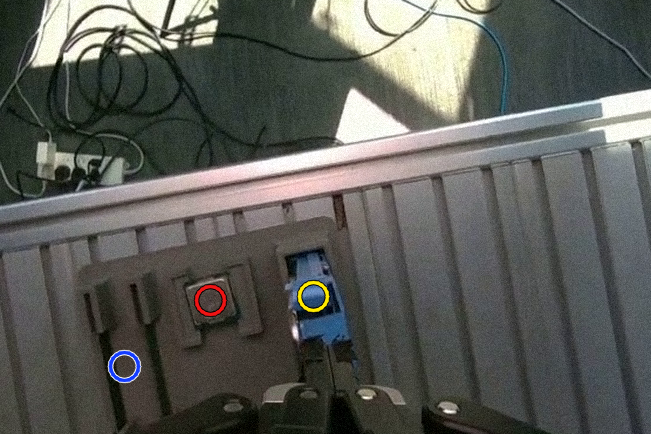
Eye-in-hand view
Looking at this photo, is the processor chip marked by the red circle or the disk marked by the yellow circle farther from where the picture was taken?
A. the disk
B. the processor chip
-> B
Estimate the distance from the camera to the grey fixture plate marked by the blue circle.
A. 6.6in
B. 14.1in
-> B
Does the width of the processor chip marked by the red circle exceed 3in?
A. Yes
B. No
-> B
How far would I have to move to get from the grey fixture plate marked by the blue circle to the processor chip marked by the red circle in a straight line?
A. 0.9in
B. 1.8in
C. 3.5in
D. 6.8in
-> C
